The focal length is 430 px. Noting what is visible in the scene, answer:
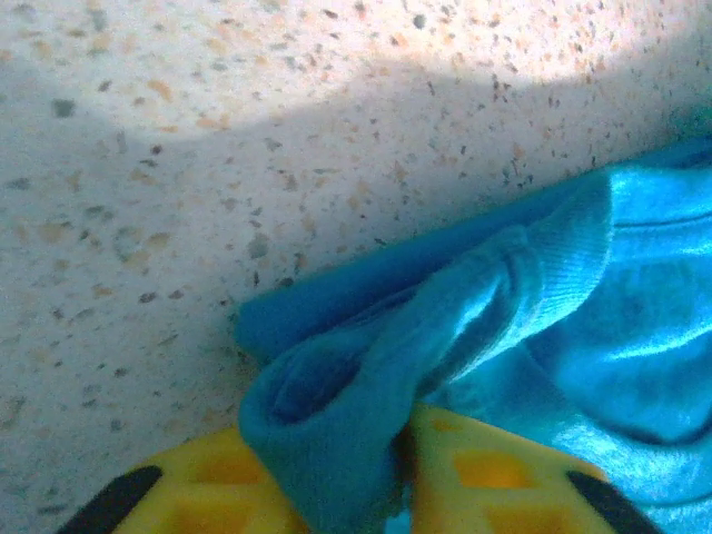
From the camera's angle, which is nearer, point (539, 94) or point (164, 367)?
point (164, 367)

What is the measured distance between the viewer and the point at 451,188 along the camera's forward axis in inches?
4.32

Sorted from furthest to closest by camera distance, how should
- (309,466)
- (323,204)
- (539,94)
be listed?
(539,94), (323,204), (309,466)

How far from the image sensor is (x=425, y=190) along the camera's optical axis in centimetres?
10.6

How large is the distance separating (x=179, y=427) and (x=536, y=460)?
0.213ft

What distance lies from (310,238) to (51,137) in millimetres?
48

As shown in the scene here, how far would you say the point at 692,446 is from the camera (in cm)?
13.9

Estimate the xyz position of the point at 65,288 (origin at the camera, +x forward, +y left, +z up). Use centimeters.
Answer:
(7.1, 4.8, -0.4)

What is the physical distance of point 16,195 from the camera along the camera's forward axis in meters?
0.066

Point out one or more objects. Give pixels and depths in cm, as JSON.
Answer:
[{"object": "t-shirt", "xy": [335, 389], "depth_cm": 7.8}]

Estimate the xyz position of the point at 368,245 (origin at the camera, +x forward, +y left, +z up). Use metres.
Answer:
(0.100, -0.003, 0.005)

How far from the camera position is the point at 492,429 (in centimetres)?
7.5

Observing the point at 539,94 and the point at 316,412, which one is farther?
the point at 539,94

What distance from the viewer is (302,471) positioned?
64mm

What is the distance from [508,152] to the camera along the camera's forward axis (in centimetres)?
11.8

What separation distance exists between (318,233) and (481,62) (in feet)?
0.201

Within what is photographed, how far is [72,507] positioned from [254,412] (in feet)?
0.124

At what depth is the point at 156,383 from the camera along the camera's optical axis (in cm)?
8.1
